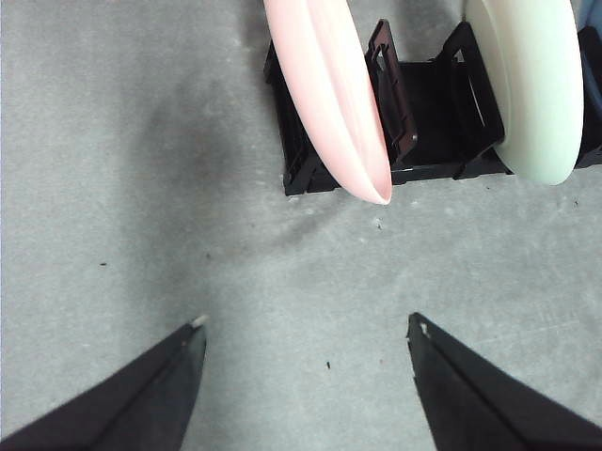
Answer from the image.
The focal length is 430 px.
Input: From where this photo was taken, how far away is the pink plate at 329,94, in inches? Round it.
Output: 8 inches.
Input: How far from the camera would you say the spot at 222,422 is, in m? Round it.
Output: 0.30 metres.
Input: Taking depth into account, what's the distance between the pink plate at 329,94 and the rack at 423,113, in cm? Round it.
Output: 22 centimetres.
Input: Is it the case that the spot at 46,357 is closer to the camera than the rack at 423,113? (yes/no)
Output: Yes.
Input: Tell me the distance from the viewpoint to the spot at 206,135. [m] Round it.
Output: 0.36 metres.
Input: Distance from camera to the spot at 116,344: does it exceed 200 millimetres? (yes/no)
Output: Yes.
